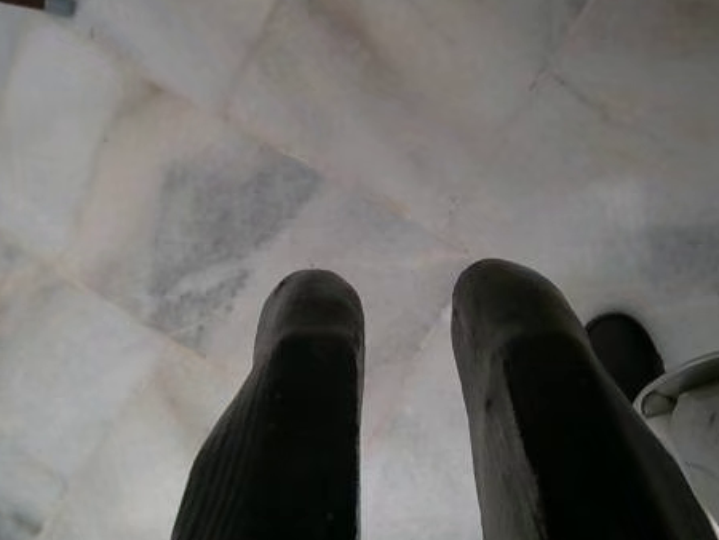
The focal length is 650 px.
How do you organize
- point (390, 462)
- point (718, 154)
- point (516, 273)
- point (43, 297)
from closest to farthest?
point (516, 273), point (718, 154), point (390, 462), point (43, 297)

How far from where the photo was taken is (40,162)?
0.781 meters

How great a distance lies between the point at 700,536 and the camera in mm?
72

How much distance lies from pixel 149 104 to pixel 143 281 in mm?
200

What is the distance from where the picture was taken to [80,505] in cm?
79.7

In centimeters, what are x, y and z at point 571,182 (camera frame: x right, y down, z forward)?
(20.5, -8.4, 62.8)

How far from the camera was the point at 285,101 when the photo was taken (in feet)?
2.267

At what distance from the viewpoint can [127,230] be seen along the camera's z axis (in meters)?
0.751

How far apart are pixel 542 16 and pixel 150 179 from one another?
1.475 ft

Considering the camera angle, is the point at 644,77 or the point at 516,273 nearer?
the point at 516,273

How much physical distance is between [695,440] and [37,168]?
766 mm

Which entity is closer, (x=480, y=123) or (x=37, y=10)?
(x=480, y=123)

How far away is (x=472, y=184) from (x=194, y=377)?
1.235 ft

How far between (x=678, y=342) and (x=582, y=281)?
106 mm

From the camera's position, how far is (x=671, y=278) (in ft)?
2.014

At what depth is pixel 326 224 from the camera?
68.8 centimetres

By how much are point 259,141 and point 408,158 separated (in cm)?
16.3

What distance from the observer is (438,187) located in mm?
658

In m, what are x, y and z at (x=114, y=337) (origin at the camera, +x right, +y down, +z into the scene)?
(-0.287, 0.080, 0.766)

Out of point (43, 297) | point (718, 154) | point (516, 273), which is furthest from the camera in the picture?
point (43, 297)

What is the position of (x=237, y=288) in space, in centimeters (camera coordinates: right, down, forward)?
(-13.4, 2.0, 72.0)

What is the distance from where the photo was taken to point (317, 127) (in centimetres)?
68.4

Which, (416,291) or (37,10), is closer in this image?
(416,291)
